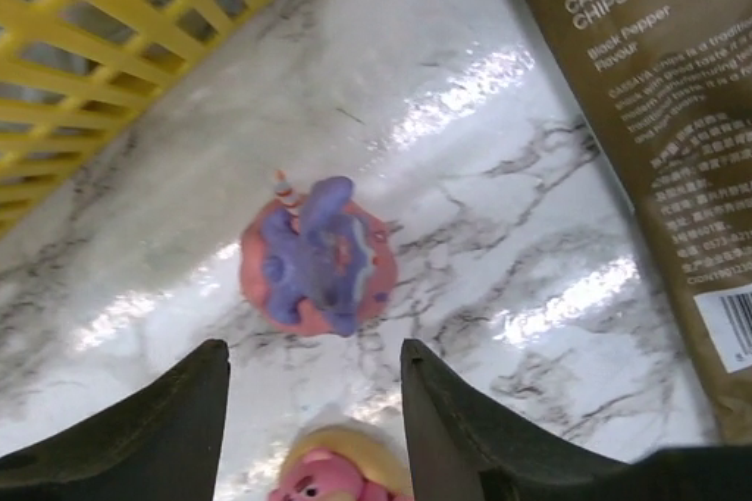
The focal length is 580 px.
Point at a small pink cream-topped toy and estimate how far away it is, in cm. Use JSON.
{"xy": [290, 260], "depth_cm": 20.1}
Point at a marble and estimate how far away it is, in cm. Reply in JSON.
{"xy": [400, 74], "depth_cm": 23.2}
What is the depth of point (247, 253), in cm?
21.5
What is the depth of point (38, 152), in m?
0.202
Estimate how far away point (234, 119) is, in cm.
24.2
